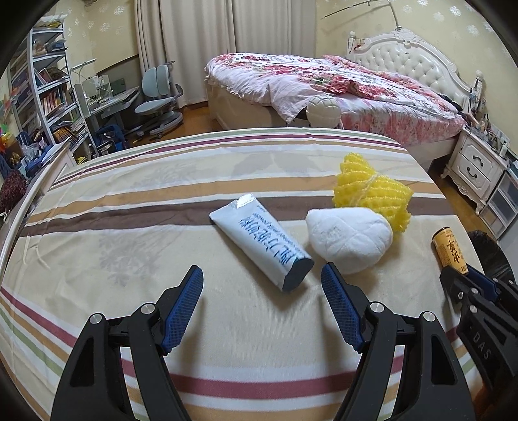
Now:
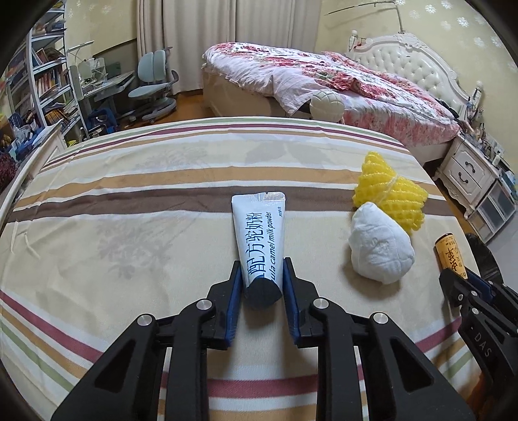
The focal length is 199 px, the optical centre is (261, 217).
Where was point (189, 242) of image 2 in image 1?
[175, 253]
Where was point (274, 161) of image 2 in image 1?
[259, 173]
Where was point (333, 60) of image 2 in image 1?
[334, 63]
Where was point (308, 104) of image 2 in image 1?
[304, 110]
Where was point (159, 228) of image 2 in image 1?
[150, 241]
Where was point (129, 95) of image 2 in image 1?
[136, 110]
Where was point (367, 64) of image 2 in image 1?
[368, 65]
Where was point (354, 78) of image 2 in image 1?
[351, 80]
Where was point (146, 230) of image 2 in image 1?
[140, 243]
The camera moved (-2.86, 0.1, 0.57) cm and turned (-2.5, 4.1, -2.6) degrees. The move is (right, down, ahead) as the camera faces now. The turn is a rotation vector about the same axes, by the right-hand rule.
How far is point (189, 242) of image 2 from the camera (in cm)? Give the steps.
Match in image 1: (175, 253)
Lens distortion: too large to triangulate
Estimated depth ≈ 13.9 cm
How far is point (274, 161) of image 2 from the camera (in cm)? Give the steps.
Match in image 1: (259, 173)
Lens distortion: small
Corrected for the turn = (259, 173) rotated by (2.5, -4.1, 2.6) degrees = (247, 163)
Shift in x = 247 - 274 = -27 px
Pixels from centre = 247 - 261 = -14 px
Depth = (focal length * move right - pixels from centre * move ahead) / shift = (199 * (-2.86) - (-14) * 0.57) / (-27) = (-569.14 - (-7.98)) / (-27) = -561.16 / (-27) = 20.8 cm
